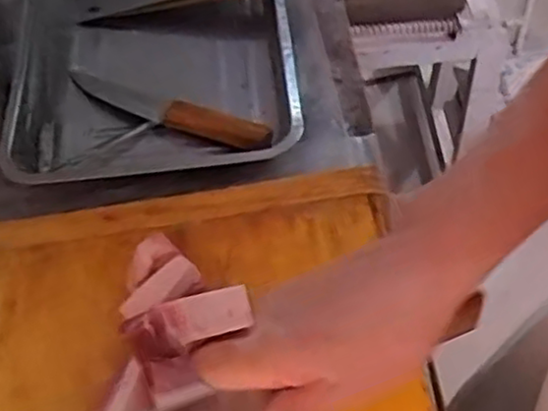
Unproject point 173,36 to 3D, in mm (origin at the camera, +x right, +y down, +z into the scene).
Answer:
(-116, -196, 833)

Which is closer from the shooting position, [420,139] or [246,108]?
[246,108]

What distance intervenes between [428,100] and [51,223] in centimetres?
136.8

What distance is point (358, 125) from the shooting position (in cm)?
74.5

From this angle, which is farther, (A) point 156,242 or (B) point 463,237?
(A) point 156,242

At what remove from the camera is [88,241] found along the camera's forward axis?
0.620 meters

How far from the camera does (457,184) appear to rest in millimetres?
362

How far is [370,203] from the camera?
63.6 centimetres

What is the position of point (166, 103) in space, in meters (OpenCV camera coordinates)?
(-0.109, -0.104, 0.733)

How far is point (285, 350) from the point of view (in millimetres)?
363

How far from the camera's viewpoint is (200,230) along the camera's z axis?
0.616 m

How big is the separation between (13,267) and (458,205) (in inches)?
15.93

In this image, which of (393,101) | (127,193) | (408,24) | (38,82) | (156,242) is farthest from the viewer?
(393,101)

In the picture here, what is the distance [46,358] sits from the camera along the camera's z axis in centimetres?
55.9

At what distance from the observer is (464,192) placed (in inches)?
14.07

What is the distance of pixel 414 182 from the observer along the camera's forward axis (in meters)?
1.768

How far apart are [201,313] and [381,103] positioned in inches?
61.57

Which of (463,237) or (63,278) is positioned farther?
(63,278)

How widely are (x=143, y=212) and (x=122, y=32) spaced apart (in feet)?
0.964

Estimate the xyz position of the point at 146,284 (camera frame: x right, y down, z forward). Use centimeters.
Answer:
(-9.9, 6.2, 55.8)

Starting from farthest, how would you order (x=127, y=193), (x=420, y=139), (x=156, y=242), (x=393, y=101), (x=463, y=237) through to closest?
(x=393, y=101), (x=420, y=139), (x=127, y=193), (x=156, y=242), (x=463, y=237)

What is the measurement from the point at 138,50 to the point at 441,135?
1178mm

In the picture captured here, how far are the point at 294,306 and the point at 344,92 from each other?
428 mm
